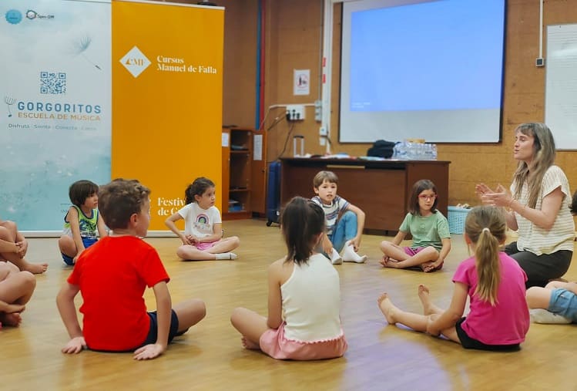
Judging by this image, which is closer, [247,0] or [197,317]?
[197,317]

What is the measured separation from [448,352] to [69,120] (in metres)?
4.89

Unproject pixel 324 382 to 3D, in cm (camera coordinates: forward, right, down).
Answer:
(251, 13, 66)

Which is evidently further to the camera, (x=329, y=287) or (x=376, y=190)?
(x=376, y=190)

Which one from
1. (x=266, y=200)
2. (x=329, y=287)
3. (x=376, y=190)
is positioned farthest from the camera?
(x=266, y=200)

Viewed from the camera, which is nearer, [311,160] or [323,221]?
[323,221]

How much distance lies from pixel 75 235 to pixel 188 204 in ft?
3.36

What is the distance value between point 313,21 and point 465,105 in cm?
256

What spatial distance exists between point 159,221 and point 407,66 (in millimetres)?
3888

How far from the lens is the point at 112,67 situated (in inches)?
269

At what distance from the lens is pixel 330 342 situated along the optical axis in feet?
9.09

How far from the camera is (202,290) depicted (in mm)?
4305

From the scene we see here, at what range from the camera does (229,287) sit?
14.5ft

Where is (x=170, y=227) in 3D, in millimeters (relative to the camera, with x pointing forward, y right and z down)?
(5699, -941, 252)

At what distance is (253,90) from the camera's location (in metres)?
10.2

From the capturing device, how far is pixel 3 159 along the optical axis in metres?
6.64

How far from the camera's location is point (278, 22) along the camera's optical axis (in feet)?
33.4

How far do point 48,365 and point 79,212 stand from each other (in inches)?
101

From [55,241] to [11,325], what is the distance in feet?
10.9

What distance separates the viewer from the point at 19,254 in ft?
14.2

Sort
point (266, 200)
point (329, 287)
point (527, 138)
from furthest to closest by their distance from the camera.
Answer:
point (266, 200)
point (527, 138)
point (329, 287)

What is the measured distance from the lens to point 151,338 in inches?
112

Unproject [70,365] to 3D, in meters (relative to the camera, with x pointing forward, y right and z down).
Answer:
(2.67, -0.82, 0.63)
